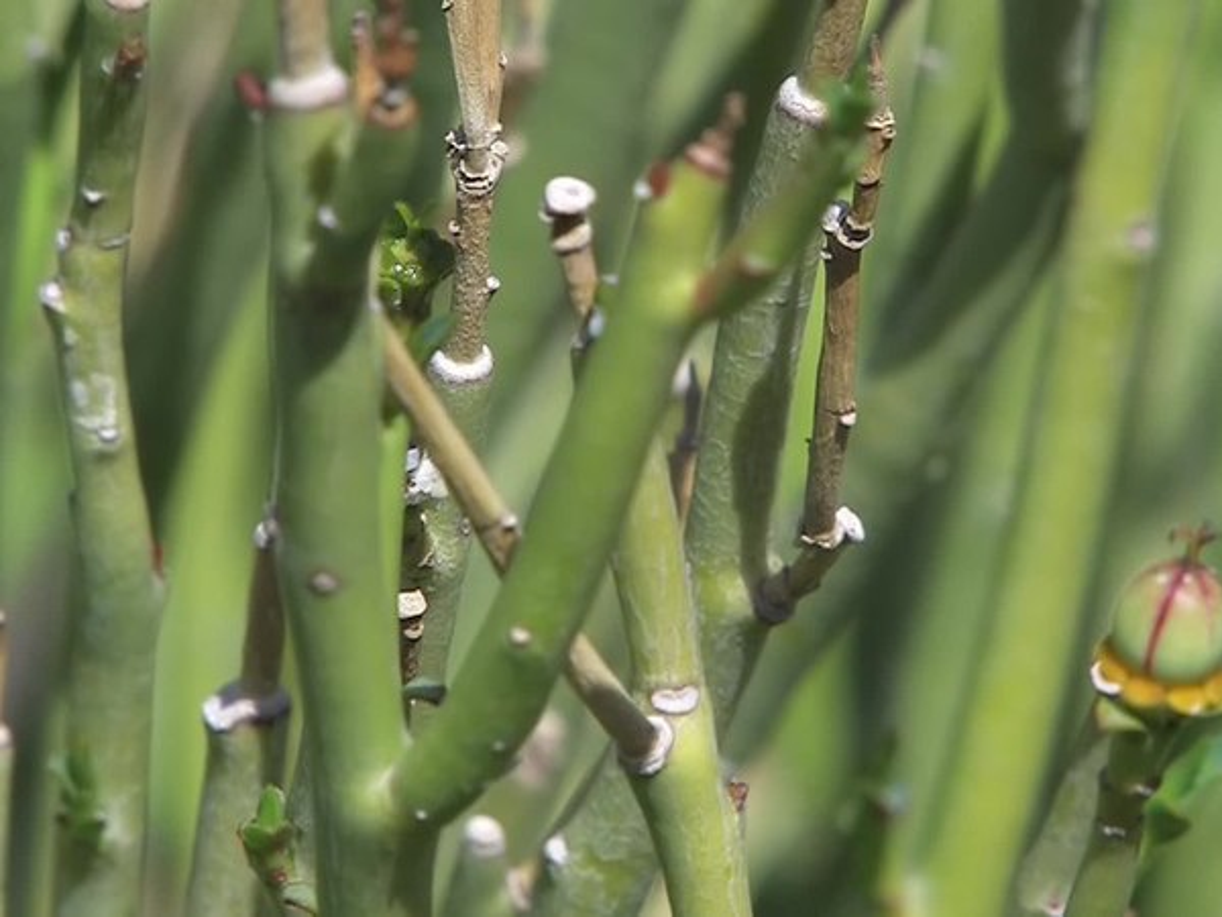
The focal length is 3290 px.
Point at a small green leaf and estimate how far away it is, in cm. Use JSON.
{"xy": [410, 265], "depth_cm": 15.8}
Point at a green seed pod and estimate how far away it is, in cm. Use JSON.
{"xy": [1176, 618], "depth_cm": 16.2}
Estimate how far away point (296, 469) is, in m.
0.142
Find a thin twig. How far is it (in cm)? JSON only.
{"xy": [838, 371], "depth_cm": 17.0}
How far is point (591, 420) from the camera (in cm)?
13.8
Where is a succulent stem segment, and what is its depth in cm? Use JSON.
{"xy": [603, 471], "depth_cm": 13.9}
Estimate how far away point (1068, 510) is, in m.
0.203
